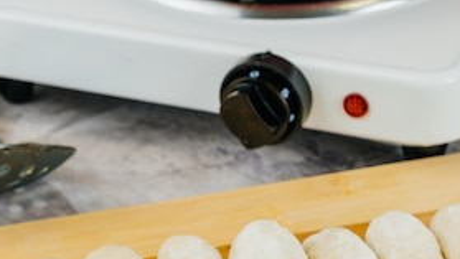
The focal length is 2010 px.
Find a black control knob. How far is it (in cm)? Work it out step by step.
Position in the image: (264, 99)
Opposite edges: (238, 137), (289, 63)
Apparent size = √((289 − 238)² + (137 − 63)²) = 90 px
Physical size ≈ 4.6 cm
Distance = focal length × physical size ÷ apparent size = 2010 × 4.6 ÷ 90 = 102.7 cm
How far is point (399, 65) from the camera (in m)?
1.01
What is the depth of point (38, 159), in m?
1.04
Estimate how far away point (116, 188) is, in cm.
108.7
